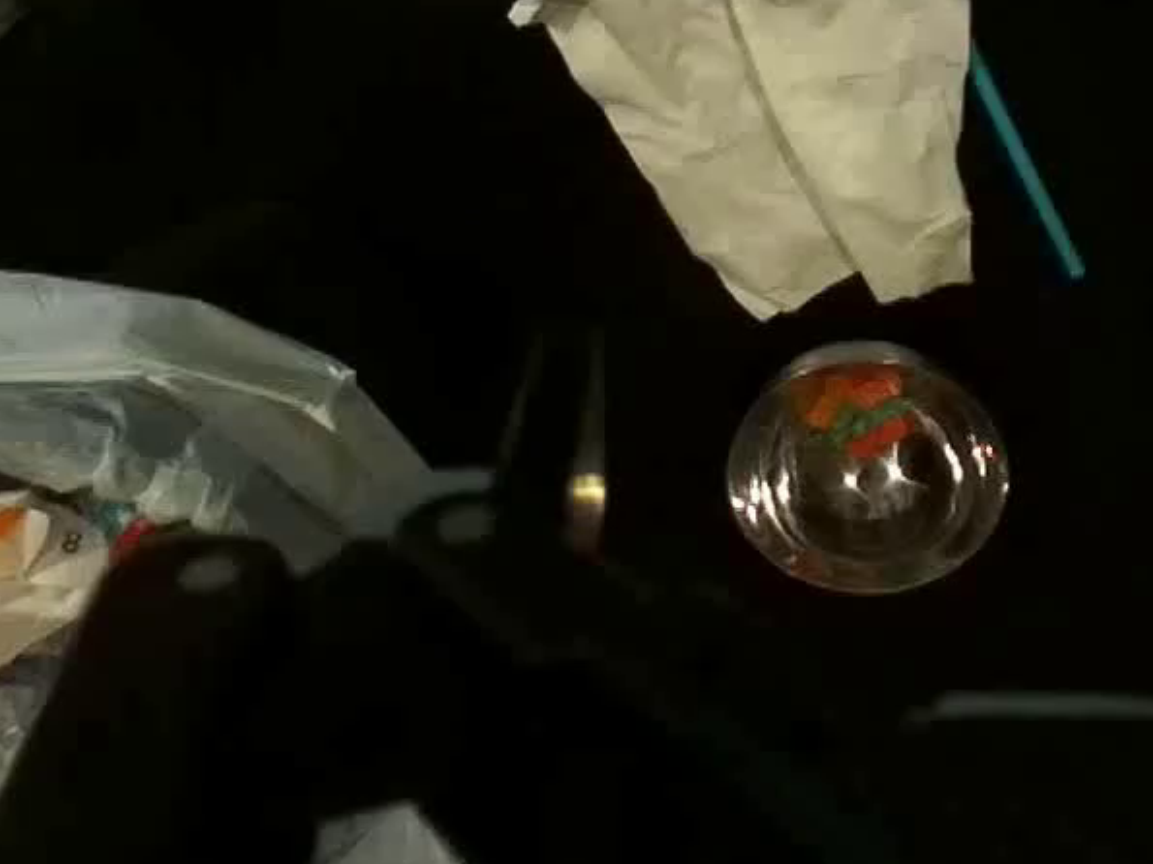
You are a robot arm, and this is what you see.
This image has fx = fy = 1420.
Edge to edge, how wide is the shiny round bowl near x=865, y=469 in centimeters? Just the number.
12.0
